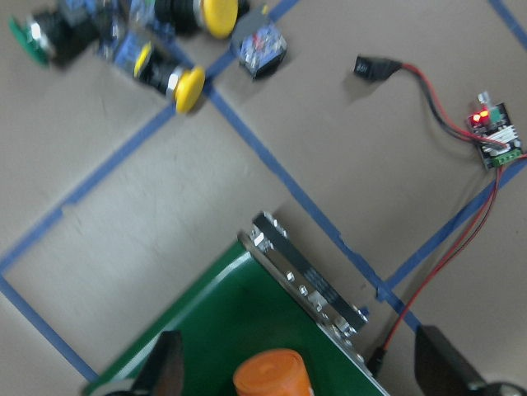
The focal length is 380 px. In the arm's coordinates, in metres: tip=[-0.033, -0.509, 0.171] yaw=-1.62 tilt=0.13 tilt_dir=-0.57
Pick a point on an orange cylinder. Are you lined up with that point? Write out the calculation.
Orange cylinder: pixel (275, 371)
Going straight down, the gripper lands at: (275, 284)
Error right in the image ≈ -0.003 m
Error up in the image ≈ -0.047 m
Image right, in the arm's axes = (cos(yaw), sin(yaw)) = (cos(-1.62), sin(-1.62)) = (-0.049, -0.999)
Image up, in the arm's axes = (-sin(yaw), cos(yaw)) = (0.999, -0.049)
Move = error right × image right + error up × image up = -0.003 × (-0.049, -0.999) + (-0.047) × (0.999, -0.049) = (-0.047, 0.005) m
Goal = tip + move = (-0.033, -0.509) + (-0.047, 0.005) = (-0.080, -0.504) m
Distance to move = √((-0.047)² + 0.005²) = 0.047 m
Lined up (within 0.02 m)? 0.047 ≥ 0.02, so no
